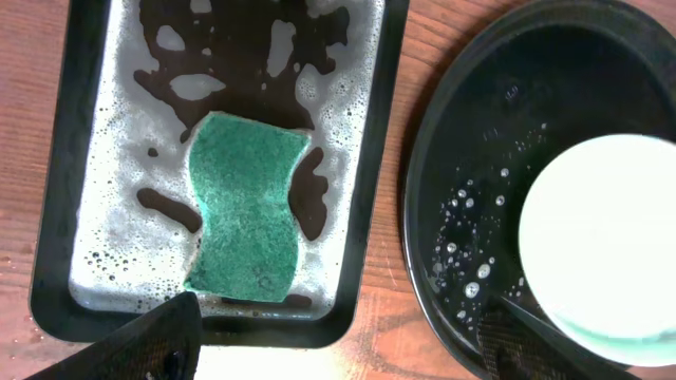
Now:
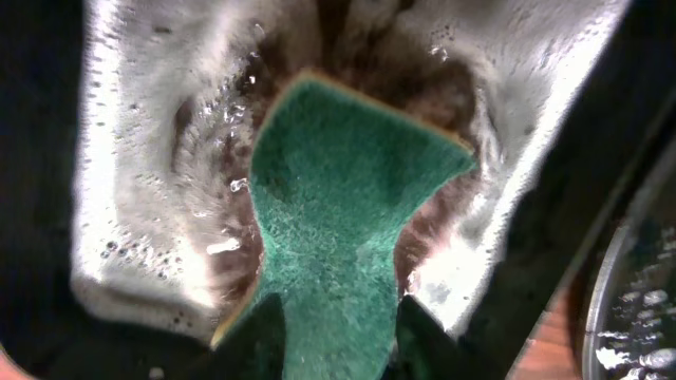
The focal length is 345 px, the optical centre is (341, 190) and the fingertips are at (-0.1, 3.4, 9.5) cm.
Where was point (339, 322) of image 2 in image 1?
[256, 246]
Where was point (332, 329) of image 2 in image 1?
[252, 251]
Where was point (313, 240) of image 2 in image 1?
[231, 199]
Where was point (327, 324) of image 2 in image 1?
[249, 248]
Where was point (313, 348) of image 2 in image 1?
[243, 266]
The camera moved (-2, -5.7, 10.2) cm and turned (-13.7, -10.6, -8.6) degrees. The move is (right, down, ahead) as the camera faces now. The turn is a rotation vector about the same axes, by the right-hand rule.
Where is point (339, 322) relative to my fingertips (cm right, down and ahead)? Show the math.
Match in image 1: (256, 246)
Lens distortion: small
With the camera's turn undone = (256, 246) rotated by (13.7, 10.6, 8.6) degrees = (321, 154)
Shift in y = 154 - 322 = -168 px
Pixels from centre = 154 - 190 = -36 px
Depth = (focal length · move down - pixels from centre · move ahead) / shift = (345 · (-5.7) - (-36) · 10.2) / (-168) = (-1966.5 - (-367.2)) / (-168) = -1599.3 / (-168) = 9.5 cm
Right of the camera = (x - centre x) · depth / focal length = (339 - 341) · 9.5 / 345 = -0.1 cm
Down from the camera = (y - centre y) · depth / focal length = (322 - 190) · 9.5 / 345 = 3.6 cm
Offset = (right, down, depth) - fingertips = (-0.1, 3.6, 9.5) - (-0.1, 3.4, 9.5) = (0.0, 0.2, 0.0) cm
Would the fingertips close on that exact spot? yes
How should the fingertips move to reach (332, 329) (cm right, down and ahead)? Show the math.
Match in image 1: (252, 251)
Lens distortion: small
With the camera's turn undone = (252, 251) rotated by (13.7, 10.6, 8.6) degrees = (317, 159)
Shift in y = 159 - 329 = -170 px
Pixels from centre = 159 - 190 = -31 px
Depth = (focal length · move down - pixels from centre · move ahead) / shift = (345 · (-5.7) - (-31) · 10.2) / (-170) = (-1966.5 - (-316.2)) / (-170) = -1650.3 / (-170) = 9.7 cm
Right of the camera = (x - centre x) · depth / focal length = (332 - 341) · 9.7 / 345 = -0.3 cm
Down from the camera = (y - centre y) · depth / focal length = (329 - 190) · 9.7 / 345 = 3.9 cm
Offset = (right, down, depth) - fingertips = (-0.3, 3.9, 9.7) - (-0.1, 3.4, 9.5) = (-0.2, 0.5, 0.2) cm
Would the fingertips close on that exact spot? yes
